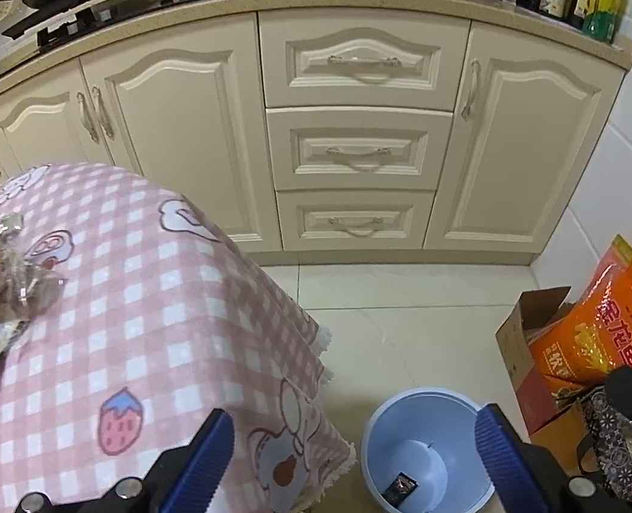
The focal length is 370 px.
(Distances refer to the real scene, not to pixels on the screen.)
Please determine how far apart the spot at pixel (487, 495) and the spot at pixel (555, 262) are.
~77.8 centimeters
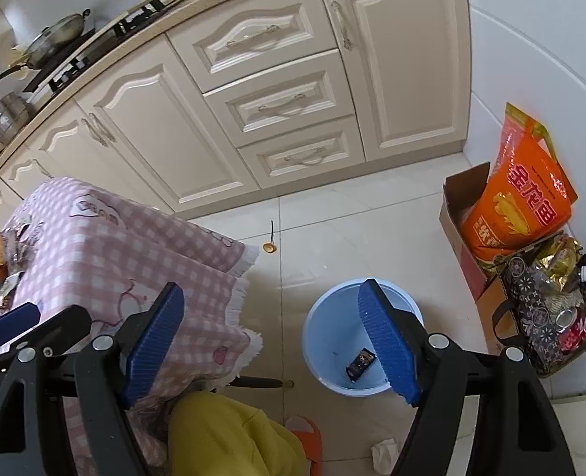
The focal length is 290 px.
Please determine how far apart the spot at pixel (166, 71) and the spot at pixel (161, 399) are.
~76.9 centimeters
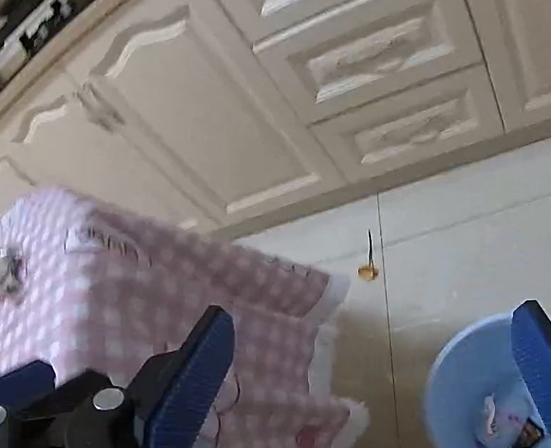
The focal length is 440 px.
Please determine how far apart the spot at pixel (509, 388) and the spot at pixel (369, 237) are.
~52.2 centimeters
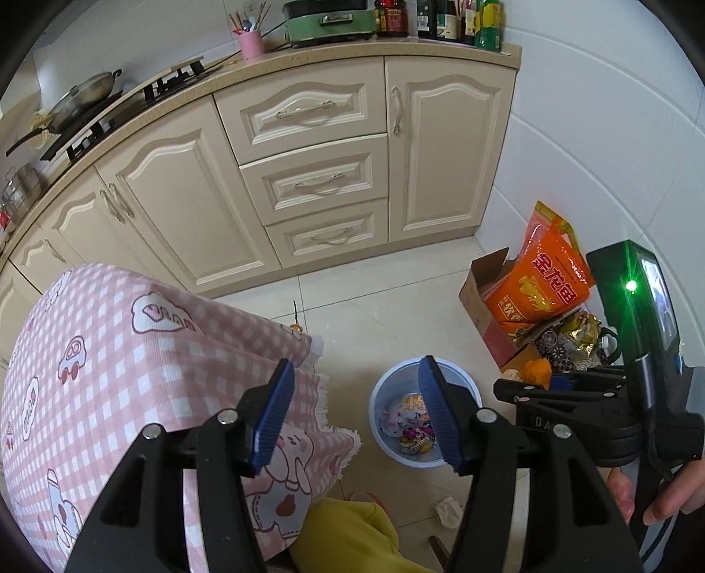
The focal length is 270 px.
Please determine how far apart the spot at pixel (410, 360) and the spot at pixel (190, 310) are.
~46.3 centimeters
